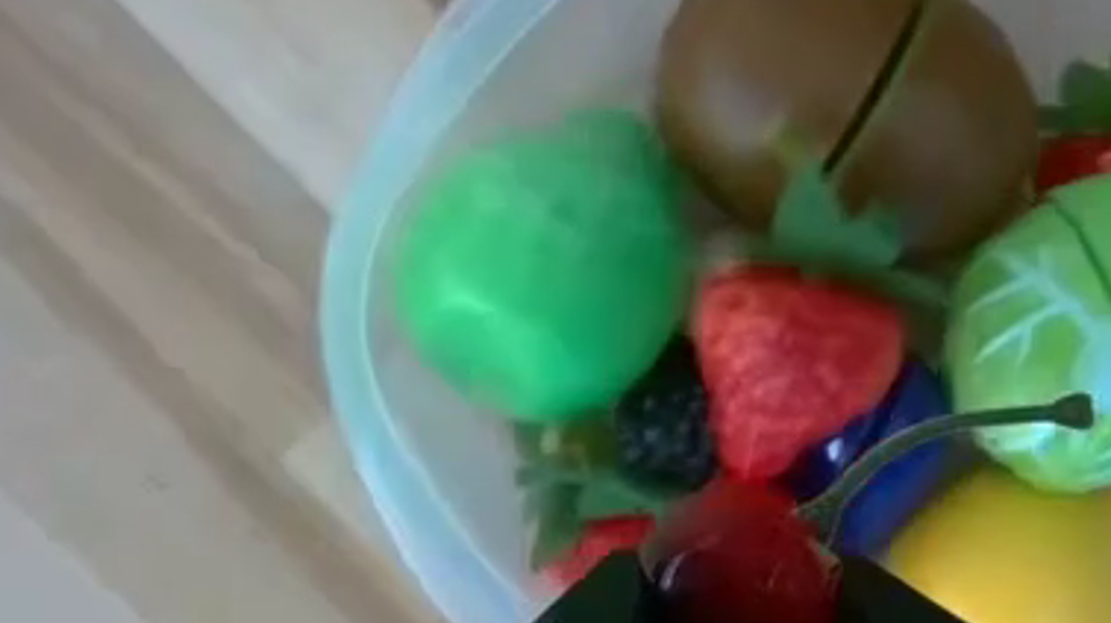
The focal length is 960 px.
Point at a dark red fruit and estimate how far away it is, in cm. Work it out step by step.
Location: (745, 571)
Endpoints: (660, 602), (836, 588)
Apparent size = sqrt((836 - 660)^2 + (602 - 588)^2) = 177 px
Physical size ≈ 1.8 cm
Distance from the camera = focal length * physical size / apparent size = 960 * 1.8 / 177 = 9.8 cm
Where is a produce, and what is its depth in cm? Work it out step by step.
Location: (542, 265)
Endpoints: (404, 327), (684, 228)
Apparent size = sqrt((684 - 404)^2 + (327 - 228)^2) = 297 px
Physical size ≈ 4.9 cm
Distance from the camera = focal length * physical size / apparent size = 960 * 4.9 / 297 = 15.8 cm
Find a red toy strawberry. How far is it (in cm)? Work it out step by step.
Location: (795, 336)
Endpoints: (705, 383), (901, 341)
Apparent size = sqrt((901 - 705)^2 + (383 - 341)^2) = 200 px
Physical size ≈ 3.3 cm
Distance from the camera = focal length * physical size / apparent size = 960 * 3.3 / 200 = 15.8 cm
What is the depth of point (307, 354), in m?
0.19
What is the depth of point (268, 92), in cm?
18.8
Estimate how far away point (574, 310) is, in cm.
14.9
